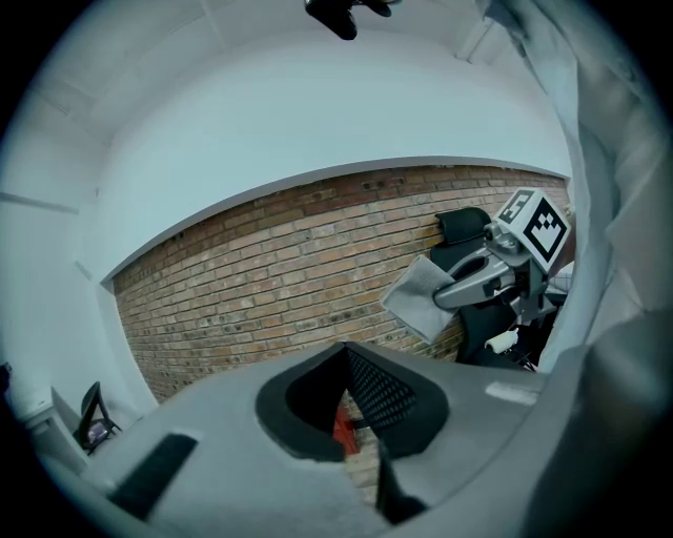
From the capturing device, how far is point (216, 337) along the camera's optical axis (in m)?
0.713

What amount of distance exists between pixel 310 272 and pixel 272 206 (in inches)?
14.76

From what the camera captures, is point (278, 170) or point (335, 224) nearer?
point (278, 170)

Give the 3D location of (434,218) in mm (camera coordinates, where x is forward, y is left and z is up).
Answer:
(742, -502, 258)

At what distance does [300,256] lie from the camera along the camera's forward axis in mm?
724

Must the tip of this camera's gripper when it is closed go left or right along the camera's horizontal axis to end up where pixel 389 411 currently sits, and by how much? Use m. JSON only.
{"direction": "right", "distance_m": 0.018}

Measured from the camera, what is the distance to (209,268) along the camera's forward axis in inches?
27.87

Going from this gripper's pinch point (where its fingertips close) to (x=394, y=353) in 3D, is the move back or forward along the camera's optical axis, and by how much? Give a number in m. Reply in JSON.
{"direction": "back", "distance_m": 0.025}

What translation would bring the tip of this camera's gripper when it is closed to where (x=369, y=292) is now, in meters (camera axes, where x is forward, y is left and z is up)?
(0.626, -0.136, -0.069)

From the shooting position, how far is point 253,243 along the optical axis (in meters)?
0.715

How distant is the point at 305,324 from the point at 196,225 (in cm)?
81.9

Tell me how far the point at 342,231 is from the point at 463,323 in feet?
2.264

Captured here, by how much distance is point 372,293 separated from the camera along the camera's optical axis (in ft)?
2.417

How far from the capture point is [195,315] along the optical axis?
70.7 centimetres

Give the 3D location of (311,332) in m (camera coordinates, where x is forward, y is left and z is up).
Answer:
(0.730, 0.132, -0.319)

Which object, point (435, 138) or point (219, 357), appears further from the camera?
point (219, 357)

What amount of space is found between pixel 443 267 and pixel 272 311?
806mm

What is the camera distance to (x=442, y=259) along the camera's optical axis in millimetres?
620

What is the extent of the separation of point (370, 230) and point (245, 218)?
622 millimetres

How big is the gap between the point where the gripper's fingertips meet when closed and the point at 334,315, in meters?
0.648

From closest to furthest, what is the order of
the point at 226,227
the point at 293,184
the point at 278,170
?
the point at 278,170 → the point at 293,184 → the point at 226,227

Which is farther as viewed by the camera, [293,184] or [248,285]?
[248,285]

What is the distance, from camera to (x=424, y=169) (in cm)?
73.4

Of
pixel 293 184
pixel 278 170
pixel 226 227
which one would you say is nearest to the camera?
pixel 278 170

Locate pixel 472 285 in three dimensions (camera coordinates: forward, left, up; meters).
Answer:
(0.157, -0.160, -0.022)

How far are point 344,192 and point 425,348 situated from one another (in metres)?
0.923

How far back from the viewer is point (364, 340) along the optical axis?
74.0cm
